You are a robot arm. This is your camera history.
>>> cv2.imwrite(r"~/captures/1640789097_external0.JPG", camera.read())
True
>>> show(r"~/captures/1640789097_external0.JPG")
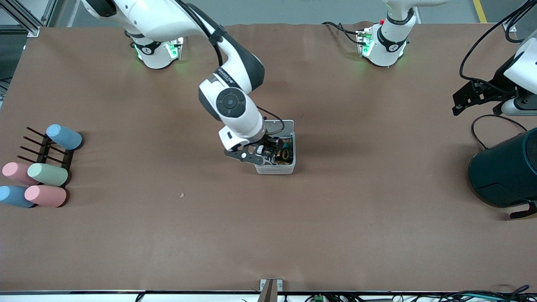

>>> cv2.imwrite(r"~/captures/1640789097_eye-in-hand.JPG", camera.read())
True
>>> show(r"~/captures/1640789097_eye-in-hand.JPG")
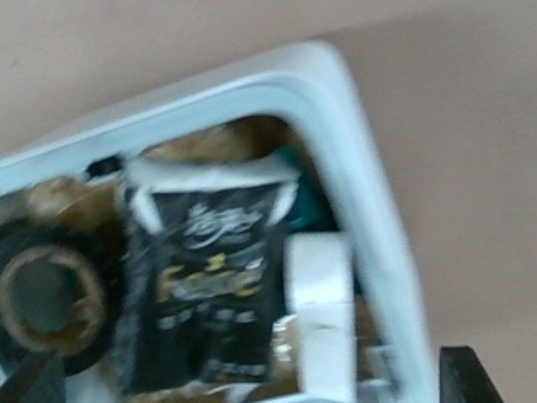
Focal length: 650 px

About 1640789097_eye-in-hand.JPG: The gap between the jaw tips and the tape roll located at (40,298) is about 11.4 centimetres.
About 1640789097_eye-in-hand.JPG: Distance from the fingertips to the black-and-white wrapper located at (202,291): 8.3 centimetres.
